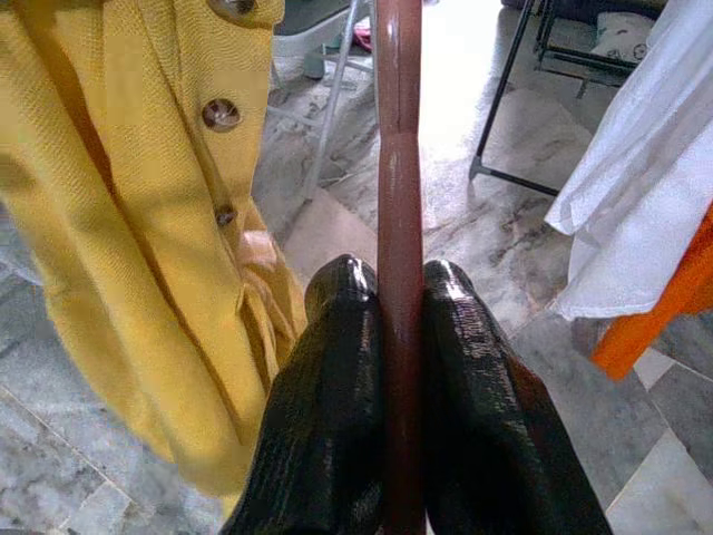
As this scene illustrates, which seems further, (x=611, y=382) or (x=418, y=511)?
(x=611, y=382)

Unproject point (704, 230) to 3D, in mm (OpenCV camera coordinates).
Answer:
(404, -39, 520)

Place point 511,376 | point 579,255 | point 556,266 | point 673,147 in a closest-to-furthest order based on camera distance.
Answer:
1. point 511,376
2. point 673,147
3. point 579,255
4. point 556,266

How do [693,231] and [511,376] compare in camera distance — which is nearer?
[511,376]

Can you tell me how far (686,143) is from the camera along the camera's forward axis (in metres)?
0.481

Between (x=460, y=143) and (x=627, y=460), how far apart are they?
0.877 meters

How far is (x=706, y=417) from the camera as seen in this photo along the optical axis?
0.808 meters

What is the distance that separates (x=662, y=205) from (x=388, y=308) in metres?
0.547

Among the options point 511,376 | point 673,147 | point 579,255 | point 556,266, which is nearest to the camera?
point 511,376

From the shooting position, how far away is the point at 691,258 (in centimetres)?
55.3

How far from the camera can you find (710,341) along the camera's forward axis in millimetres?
900

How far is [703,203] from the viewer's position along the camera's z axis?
0.477 m

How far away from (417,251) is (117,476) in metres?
0.840

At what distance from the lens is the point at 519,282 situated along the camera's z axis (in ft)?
3.213

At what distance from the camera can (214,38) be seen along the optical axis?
12.2cm

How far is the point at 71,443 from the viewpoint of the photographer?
0.762 metres

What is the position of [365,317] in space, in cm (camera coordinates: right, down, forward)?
(0.1, 0.9, 7.2)

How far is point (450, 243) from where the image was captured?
1.049 metres

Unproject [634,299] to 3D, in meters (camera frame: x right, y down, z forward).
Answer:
(0.366, 0.047, 0.590)

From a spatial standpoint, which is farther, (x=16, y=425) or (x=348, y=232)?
(x=348, y=232)

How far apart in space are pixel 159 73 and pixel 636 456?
0.915m

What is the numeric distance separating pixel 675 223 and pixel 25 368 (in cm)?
107.0

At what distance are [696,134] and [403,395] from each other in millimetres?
549
